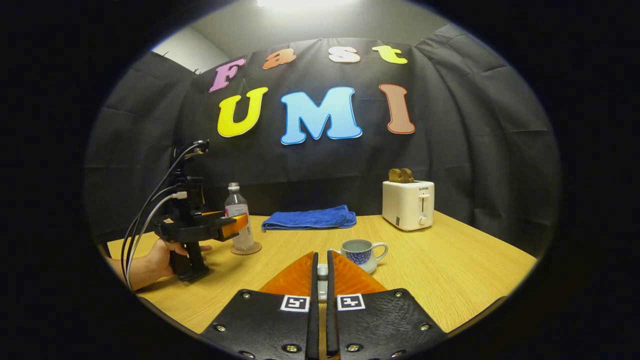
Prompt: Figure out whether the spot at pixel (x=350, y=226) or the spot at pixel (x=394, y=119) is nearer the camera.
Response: spot at pixel (x=350, y=226)

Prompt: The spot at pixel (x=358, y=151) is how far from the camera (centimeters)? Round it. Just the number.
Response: 64

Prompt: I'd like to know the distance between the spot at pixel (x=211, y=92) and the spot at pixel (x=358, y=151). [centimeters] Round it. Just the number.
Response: 105

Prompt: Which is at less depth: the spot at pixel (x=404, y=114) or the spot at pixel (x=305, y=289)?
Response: spot at pixel (x=305, y=289)

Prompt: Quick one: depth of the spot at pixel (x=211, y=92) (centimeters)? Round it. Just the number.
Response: 71

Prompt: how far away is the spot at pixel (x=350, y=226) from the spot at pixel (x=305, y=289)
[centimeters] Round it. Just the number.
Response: 48

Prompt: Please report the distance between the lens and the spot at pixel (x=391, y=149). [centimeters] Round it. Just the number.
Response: 63

